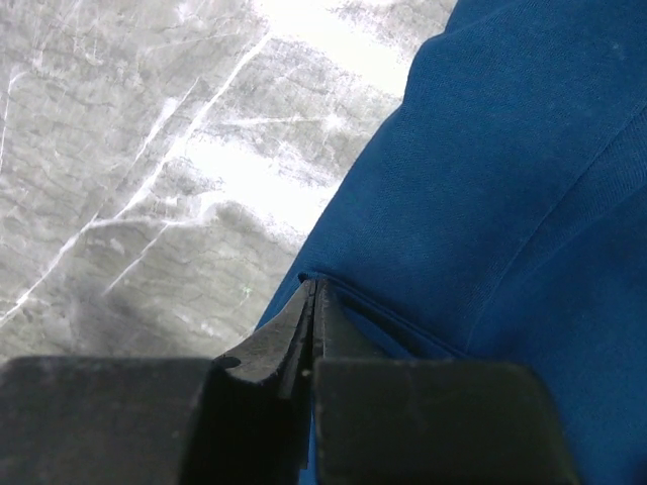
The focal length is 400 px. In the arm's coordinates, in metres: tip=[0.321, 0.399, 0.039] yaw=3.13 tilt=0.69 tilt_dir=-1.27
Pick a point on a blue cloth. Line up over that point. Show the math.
Blue cloth: at (483, 226)
Spot straight below the gripper: (332, 272)
Offset right in the image ≈ 0.058 m
Offset up in the image ≈ 0.025 m
Image right, in the arm's axes = (cos(yaw), sin(yaw)) = (cos(3.13), sin(3.13)) = (-1.000, 0.012)
Image up, in the arm's axes = (-sin(yaw), cos(yaw)) = (-0.012, -1.000)
Move = offset right × image right + offset up × image up = 0.058 × (-1.000, 0.012) + 0.025 × (-0.012, -1.000) = (-0.058, -0.024) m
Goal = tip + move = (0.321, 0.399) + (-0.058, -0.024) = (0.263, 0.375) m
Length of the move = √((-0.058)² + (-0.024)²) = 0.063 m
Lined up to begin with (within 0.02 m)? 0.063 ≥ 0.02, so no
